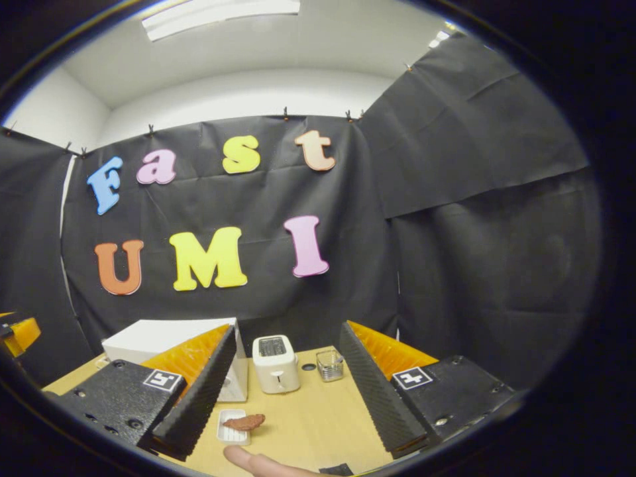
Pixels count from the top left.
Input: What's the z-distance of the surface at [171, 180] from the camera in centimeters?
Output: About 85 cm.
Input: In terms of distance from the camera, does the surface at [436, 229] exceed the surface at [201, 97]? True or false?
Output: False.
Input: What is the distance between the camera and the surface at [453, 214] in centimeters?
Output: About 67 cm.
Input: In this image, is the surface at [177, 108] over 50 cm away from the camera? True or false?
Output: True.
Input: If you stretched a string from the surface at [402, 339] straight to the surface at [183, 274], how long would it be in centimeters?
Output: About 115 cm.
